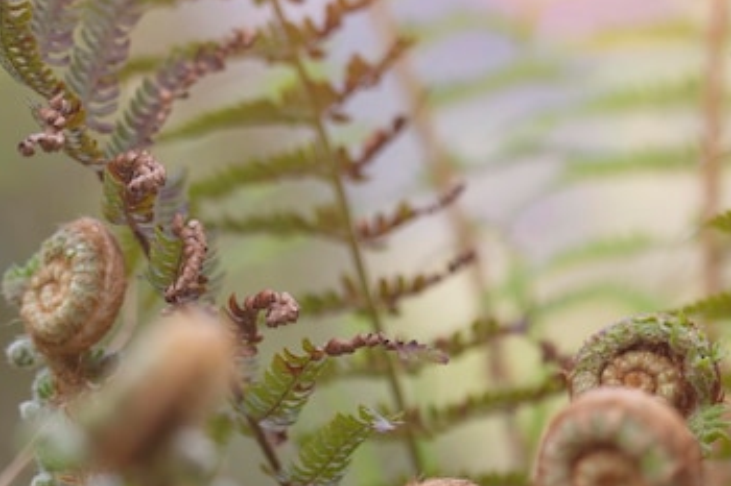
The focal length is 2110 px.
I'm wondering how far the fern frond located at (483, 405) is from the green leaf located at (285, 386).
17.6 cm.

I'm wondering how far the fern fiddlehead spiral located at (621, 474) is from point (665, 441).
0.9 cm.

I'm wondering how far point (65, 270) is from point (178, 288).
2.2 cm.

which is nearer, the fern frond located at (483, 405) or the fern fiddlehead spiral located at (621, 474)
The fern fiddlehead spiral.

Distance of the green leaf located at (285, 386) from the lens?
41.5 cm.

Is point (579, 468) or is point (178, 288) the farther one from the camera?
Point (178, 288).

